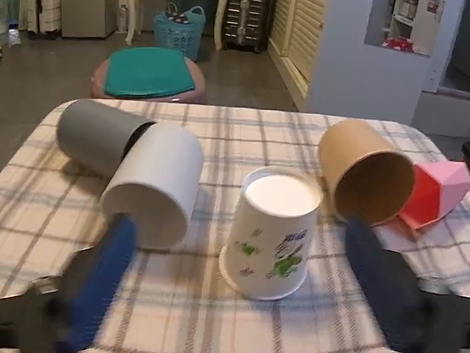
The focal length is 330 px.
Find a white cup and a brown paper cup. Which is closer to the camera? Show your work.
White cup: at (264, 258), depth ~ 21.1 cm
Brown paper cup: at (369, 180), depth ~ 34.5 cm
Compare the depths: 21.1 < 34.5
Answer: white cup
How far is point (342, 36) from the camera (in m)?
1.375
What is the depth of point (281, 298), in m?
0.229
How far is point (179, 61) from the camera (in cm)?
78.5
